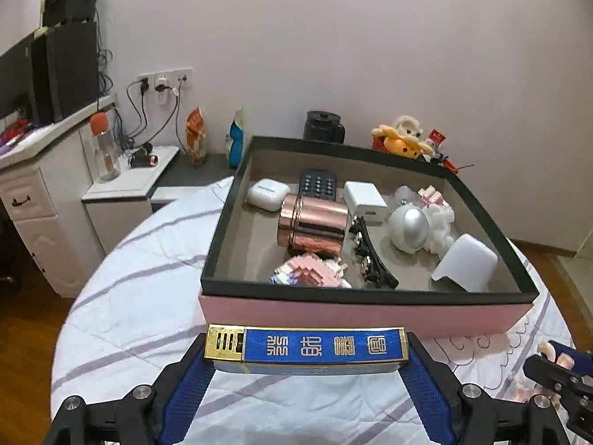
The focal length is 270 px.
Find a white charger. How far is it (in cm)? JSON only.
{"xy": [363, 199], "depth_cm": 28.9}
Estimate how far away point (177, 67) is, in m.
0.771
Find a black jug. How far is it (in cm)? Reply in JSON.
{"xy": [323, 126], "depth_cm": 89.4}
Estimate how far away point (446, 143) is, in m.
1.080
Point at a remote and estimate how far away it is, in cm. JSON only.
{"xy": [314, 183], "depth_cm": 31.0}
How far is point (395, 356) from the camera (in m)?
0.097
